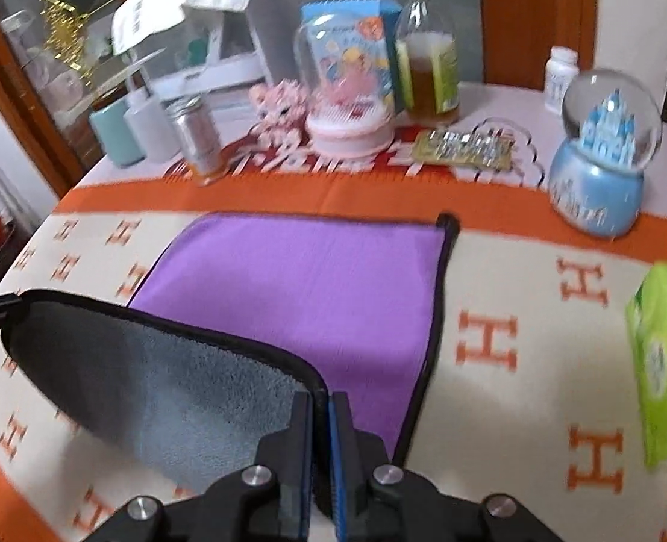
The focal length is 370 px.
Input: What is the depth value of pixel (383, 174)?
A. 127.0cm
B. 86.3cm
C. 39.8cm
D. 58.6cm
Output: C.
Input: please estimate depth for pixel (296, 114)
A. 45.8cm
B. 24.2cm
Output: A.
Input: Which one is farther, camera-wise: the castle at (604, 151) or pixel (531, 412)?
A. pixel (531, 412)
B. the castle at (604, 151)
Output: B.
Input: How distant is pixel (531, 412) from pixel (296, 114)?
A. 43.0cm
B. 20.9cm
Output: A.
